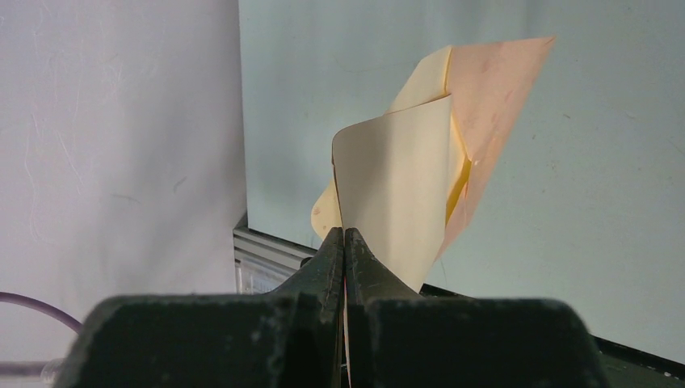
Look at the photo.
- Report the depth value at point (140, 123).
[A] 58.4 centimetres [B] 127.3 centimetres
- [A] 58.4 centimetres
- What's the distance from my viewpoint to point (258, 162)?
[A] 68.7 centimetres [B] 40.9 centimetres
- [A] 68.7 centimetres
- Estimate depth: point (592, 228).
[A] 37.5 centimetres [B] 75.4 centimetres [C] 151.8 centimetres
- [A] 37.5 centimetres
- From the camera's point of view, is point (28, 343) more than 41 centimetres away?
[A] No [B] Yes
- [B] Yes
